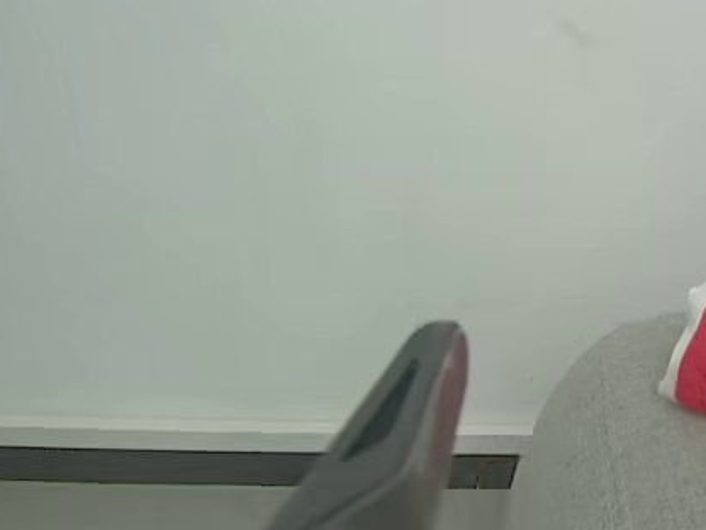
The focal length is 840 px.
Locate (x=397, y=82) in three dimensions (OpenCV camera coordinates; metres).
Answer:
(0.033, -0.137, 0.648)

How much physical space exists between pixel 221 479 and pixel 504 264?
347 mm

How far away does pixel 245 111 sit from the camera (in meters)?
0.681

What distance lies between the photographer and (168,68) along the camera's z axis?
2.218 ft

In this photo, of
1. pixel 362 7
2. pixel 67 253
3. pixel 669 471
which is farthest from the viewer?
pixel 67 253

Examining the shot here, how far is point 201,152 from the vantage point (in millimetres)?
701

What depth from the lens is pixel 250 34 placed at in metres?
0.654

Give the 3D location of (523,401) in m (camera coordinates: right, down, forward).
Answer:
(0.150, 0.127, 0.758)

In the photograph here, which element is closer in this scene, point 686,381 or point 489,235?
point 686,381

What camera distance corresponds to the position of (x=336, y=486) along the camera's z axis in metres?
0.087

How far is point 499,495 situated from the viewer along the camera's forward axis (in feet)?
2.601

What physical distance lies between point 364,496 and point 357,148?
1.983ft

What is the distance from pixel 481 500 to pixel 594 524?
474 millimetres

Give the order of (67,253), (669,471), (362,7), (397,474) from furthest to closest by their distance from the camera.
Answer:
(67,253) → (362,7) → (669,471) → (397,474)

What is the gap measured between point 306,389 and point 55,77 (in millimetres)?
310

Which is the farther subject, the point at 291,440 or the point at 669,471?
the point at 291,440

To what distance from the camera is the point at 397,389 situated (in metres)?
0.100

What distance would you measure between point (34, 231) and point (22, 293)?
59 millimetres

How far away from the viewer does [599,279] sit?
691 millimetres

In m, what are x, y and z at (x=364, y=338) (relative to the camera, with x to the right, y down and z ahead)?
(0.009, 0.065, 0.756)

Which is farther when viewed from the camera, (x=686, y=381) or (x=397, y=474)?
(x=686, y=381)

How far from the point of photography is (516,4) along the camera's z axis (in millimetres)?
604

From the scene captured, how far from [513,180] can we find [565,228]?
0.060 meters
